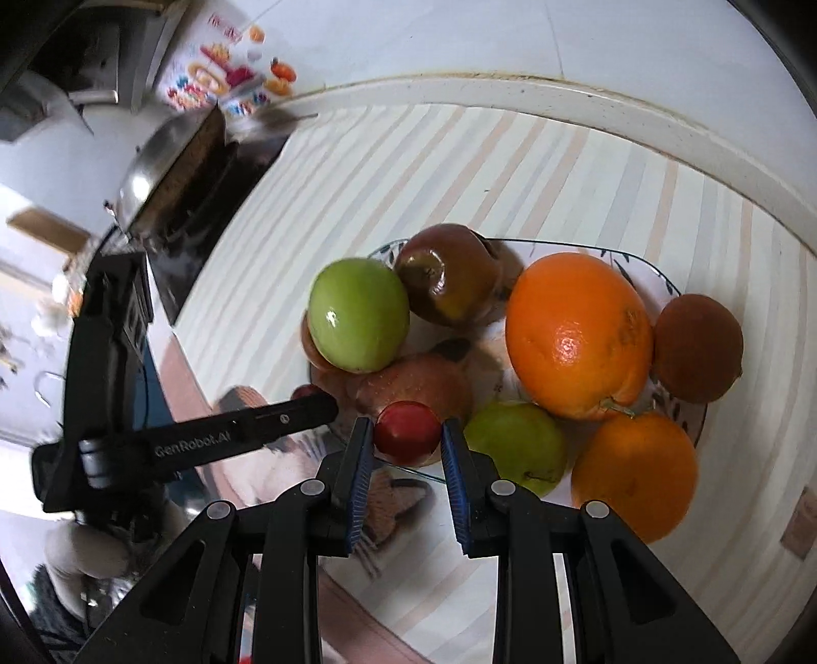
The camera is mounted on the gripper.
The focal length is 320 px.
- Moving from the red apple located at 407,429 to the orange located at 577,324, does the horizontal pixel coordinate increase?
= yes
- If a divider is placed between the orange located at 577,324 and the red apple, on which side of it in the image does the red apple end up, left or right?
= left
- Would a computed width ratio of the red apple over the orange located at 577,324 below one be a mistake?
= no
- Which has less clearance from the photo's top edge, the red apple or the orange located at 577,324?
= the orange
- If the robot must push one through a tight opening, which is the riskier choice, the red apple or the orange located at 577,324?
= the orange
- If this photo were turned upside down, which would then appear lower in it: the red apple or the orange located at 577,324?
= the orange
